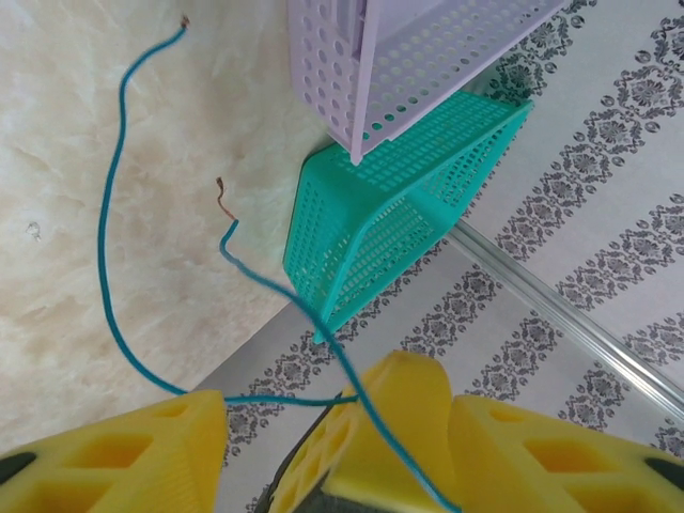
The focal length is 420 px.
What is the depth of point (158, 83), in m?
0.24
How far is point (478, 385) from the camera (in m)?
0.72
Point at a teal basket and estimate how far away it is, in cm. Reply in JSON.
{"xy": [367, 218], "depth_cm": 35.1}
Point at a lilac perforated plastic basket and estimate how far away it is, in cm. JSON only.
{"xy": [383, 91], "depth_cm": 34.3}
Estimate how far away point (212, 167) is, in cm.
32.4
